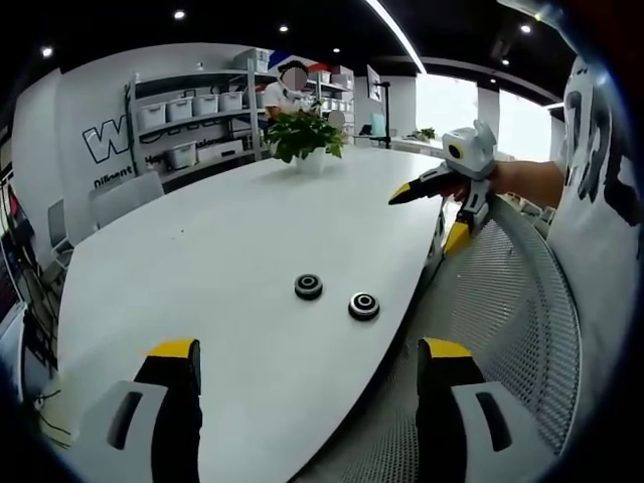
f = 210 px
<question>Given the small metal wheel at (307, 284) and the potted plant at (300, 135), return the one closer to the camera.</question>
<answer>the small metal wheel</answer>
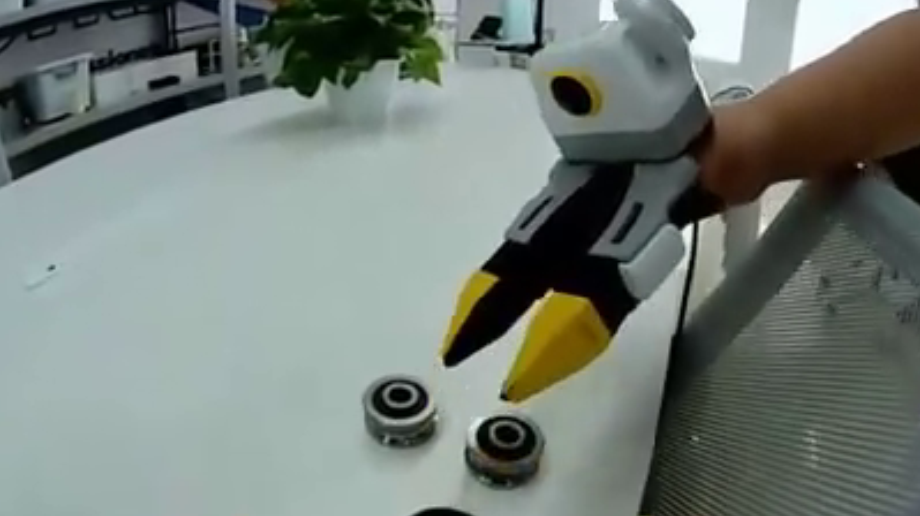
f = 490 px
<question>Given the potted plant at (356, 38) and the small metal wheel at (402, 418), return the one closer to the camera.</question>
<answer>the small metal wheel</answer>
